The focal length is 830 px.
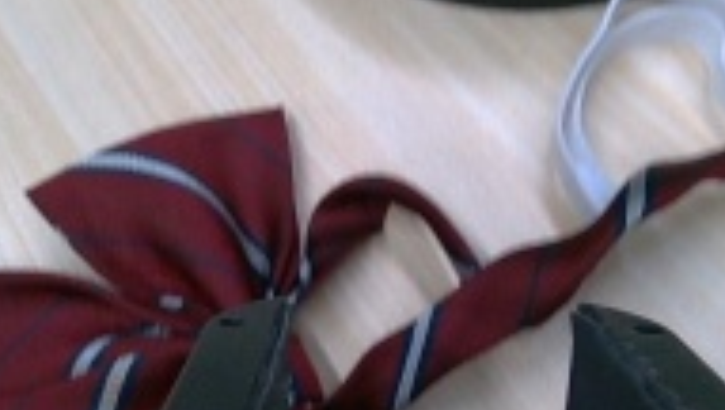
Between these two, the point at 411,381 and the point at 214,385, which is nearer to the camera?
the point at 214,385

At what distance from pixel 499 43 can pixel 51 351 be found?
124mm

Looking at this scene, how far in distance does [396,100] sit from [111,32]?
74 mm

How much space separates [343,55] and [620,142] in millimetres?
68

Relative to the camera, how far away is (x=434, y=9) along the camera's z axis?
0.207m

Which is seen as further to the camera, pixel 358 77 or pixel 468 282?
pixel 358 77

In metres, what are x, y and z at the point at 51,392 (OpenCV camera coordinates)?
(-0.066, 0.040, 0.170)

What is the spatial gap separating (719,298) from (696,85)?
0.051m

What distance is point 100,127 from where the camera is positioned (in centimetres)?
20.1

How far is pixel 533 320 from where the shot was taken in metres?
0.160

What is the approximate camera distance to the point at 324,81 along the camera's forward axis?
0.660 ft

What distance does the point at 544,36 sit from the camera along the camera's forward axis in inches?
7.97

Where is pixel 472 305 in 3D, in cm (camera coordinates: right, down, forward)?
(2.1, 2.0, 15.9)

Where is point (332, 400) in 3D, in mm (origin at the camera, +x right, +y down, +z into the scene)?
(-6, 39, 161)

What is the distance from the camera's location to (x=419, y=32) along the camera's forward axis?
0.205m

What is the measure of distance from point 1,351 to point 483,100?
0.122 metres

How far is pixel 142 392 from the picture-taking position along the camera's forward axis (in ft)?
0.548

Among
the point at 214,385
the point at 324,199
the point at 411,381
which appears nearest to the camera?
the point at 214,385

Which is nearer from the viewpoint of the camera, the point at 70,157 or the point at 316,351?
the point at 316,351

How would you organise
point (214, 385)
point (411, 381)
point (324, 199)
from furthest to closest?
point (324, 199) → point (411, 381) → point (214, 385)

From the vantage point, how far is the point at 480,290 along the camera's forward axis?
159 mm

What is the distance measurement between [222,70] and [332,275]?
2.36 inches

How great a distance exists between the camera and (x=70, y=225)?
0.176 metres
